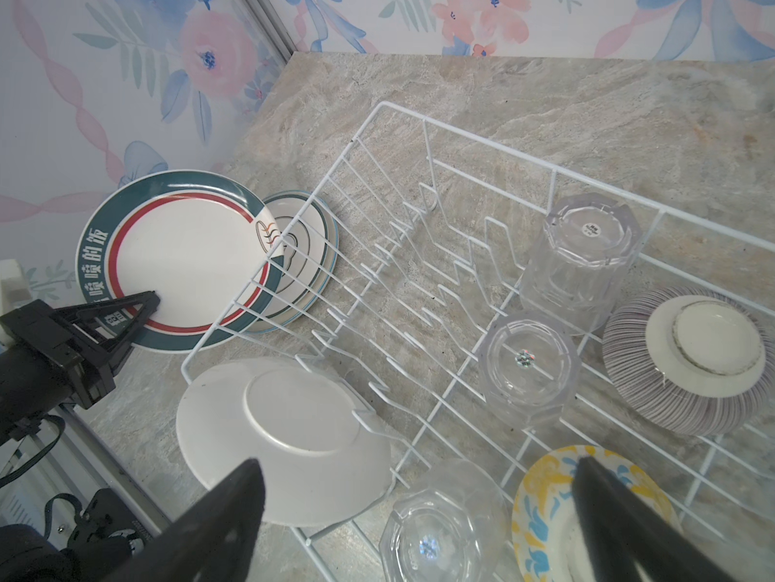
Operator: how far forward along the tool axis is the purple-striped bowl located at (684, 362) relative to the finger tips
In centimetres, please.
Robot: Approximately 11.7 cm
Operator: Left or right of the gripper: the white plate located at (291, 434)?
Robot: Left
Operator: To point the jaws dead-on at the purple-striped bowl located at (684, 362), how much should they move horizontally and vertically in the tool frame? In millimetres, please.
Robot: Right by 187 mm / down by 55 mm
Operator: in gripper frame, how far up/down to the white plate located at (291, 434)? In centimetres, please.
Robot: Down by 11.1 cm
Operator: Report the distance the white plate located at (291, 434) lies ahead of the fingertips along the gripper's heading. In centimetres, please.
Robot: Approximately 11.2 cm
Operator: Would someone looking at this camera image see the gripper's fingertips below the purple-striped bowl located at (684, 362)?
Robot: Yes
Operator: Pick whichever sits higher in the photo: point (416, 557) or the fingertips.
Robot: The fingertips
